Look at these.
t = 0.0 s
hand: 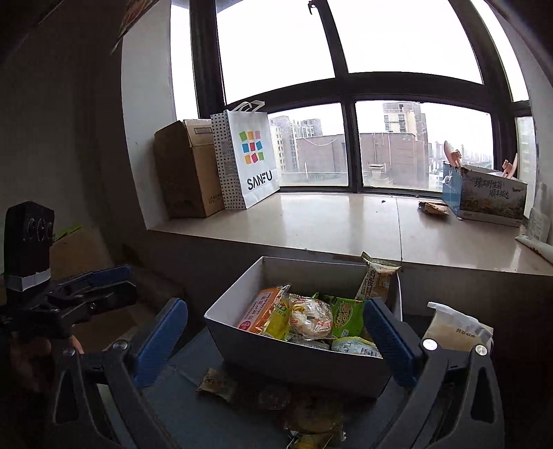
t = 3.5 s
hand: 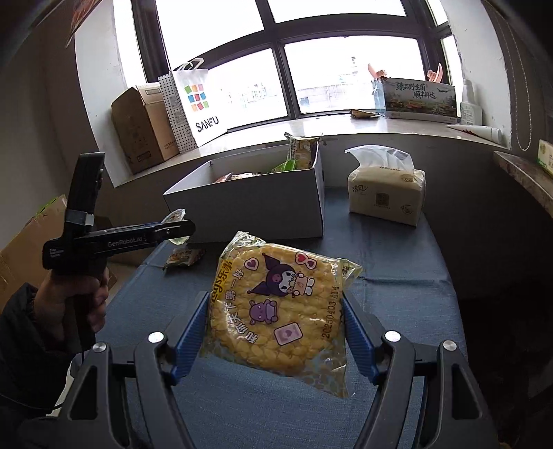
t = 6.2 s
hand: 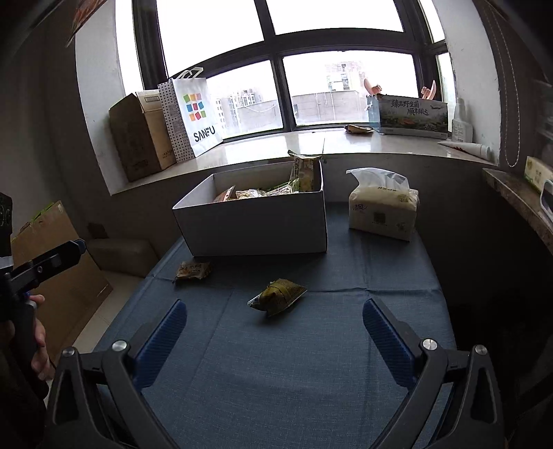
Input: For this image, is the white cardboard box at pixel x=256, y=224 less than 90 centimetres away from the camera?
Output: Yes.
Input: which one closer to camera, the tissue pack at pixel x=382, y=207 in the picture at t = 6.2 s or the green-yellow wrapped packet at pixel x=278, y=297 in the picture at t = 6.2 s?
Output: The green-yellow wrapped packet.
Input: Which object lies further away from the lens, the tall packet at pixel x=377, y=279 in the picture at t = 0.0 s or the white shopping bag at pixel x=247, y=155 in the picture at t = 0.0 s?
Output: The white shopping bag.
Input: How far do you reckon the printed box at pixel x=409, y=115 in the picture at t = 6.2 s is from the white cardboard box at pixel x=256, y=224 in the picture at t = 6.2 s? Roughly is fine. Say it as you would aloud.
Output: Seventy-one centimetres.
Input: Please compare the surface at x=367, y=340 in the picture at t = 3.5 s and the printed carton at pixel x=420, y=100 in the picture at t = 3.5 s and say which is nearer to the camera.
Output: The surface at x=367, y=340 in the picture at t = 3.5 s.
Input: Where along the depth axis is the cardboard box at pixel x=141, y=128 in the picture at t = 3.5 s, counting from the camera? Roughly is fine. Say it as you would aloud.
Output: Sixty-nine centimetres.
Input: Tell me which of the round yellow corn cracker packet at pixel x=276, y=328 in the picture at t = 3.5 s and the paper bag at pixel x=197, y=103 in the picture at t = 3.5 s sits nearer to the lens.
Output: The round yellow corn cracker packet.
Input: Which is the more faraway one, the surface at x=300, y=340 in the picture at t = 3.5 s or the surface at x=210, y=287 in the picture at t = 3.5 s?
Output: The surface at x=210, y=287 in the picture at t = 3.5 s.
